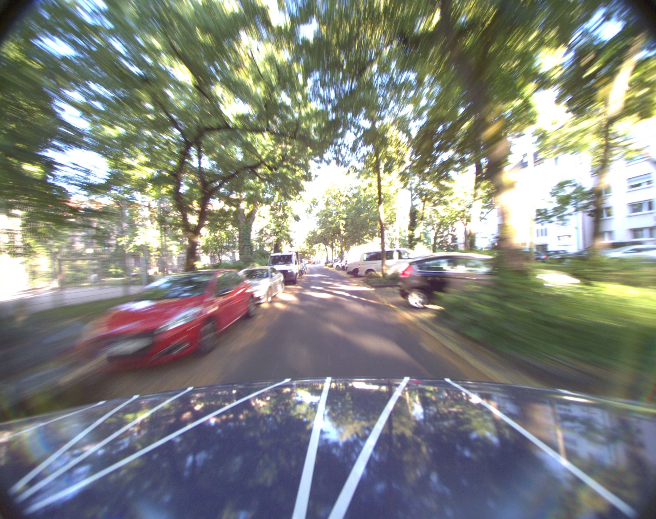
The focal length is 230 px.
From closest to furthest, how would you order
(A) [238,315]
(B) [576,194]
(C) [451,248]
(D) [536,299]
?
(D) [536,299] < (A) [238,315] < (B) [576,194] < (C) [451,248]

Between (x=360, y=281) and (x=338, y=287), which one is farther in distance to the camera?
(x=360, y=281)

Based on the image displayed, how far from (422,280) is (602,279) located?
4.95 metres

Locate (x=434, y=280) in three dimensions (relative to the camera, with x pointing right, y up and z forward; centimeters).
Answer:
(284, -49, 623)

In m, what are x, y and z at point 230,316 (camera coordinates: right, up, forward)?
(-2.19, -1.20, 5.10)

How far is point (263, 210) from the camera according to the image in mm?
33412

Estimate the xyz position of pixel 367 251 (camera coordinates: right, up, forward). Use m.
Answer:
(2.96, 0.85, 18.01)

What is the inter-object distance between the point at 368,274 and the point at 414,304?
8.69 meters

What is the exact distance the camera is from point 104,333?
3.49 metres

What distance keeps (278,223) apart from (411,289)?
29.9m

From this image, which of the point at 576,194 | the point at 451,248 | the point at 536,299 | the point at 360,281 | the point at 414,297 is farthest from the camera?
the point at 451,248

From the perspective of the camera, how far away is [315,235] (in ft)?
144

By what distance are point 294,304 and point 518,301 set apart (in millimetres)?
6837

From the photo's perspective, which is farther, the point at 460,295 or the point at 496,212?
the point at 460,295

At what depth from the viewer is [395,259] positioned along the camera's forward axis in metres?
14.3

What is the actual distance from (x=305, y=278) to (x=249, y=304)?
1430 centimetres

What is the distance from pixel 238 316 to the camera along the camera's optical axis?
5.61 meters

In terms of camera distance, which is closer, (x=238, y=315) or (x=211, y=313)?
(x=211, y=313)

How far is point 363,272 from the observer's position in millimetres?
15359

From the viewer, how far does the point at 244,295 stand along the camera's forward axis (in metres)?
6.06

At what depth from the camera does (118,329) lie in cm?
346

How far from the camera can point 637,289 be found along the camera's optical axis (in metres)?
5.47

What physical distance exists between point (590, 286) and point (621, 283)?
0.54 metres
